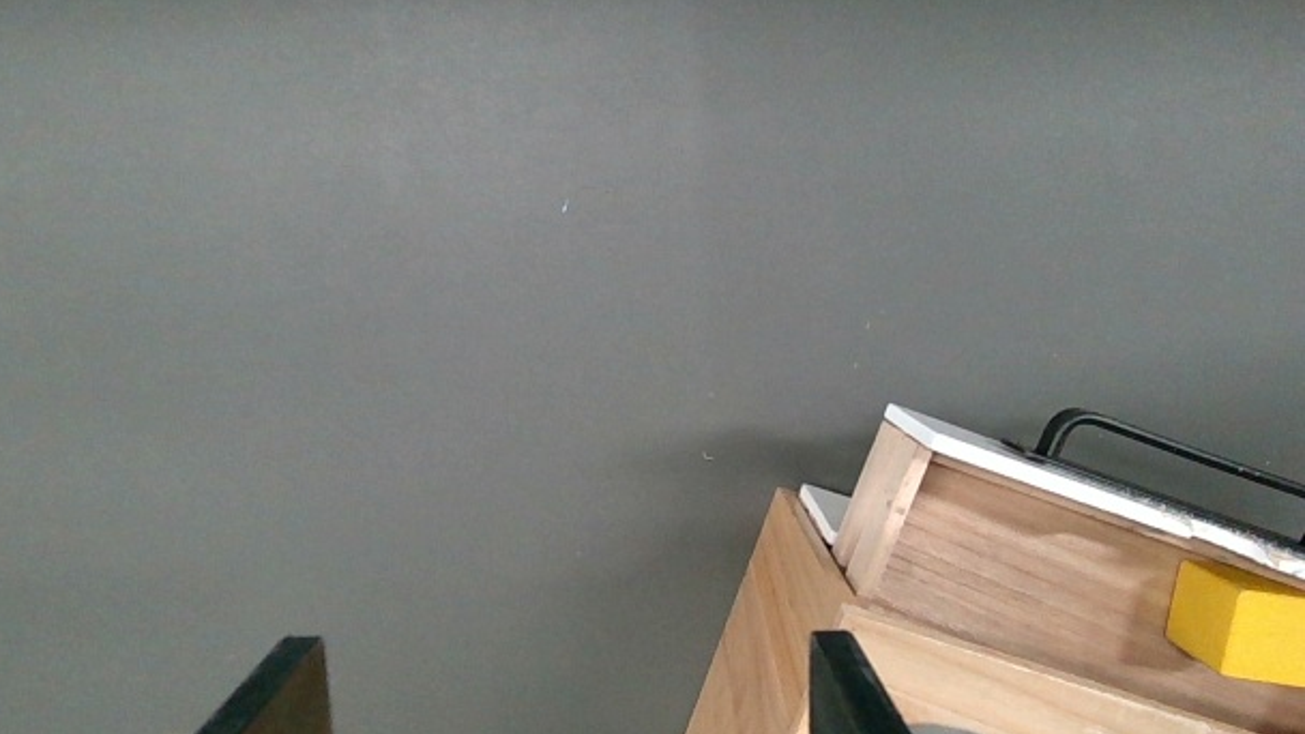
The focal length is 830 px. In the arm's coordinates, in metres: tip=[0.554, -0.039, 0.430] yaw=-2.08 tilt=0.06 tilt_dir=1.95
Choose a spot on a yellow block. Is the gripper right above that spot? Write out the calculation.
Yellow block: pixel (1241, 621)
Going straight down, the gripper lands at: (633, 380)
Gap right in the picture ≈ 0.315 m
Gap up in the picture ≈ -0.103 m
Picture right, in the arm's axes = (cos(yaw), sin(yaw)) = (cos(-2.08), sin(-2.08)) = (-0.487, -0.873)
Picture up, in the arm's axes = (-sin(yaw), cos(yaw)) = (0.873, -0.487)
Move = gap right * picture right + gap up * picture up = 0.315 * (-0.487, -0.873) + (-0.103) * (0.873, -0.487) = (-0.243, -0.225) m
Target = tip + move = (0.554, -0.039) + (-0.243, -0.225) = (0.311, -0.264) m
Length of the move = sqrt((-0.243)^2 + (-0.225)^2) = 0.331 m
Lined up (within 0.02 m)? 0.331 >= 0.02, so no
